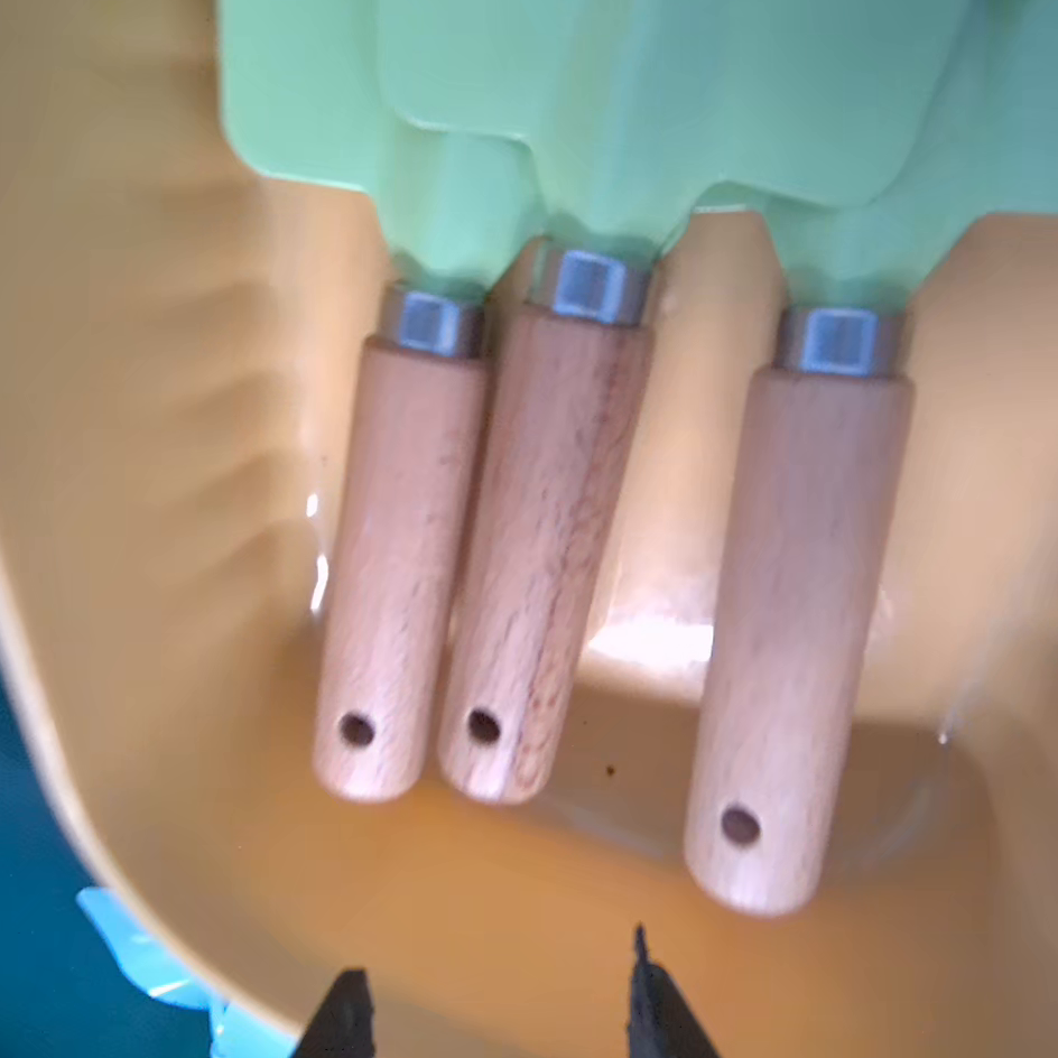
the wooden handle @ column 824, row 436 estimated length (metres) = 0.074
the wooden handle @ column 824, row 436 depth (from camera) (metres) = 0.097
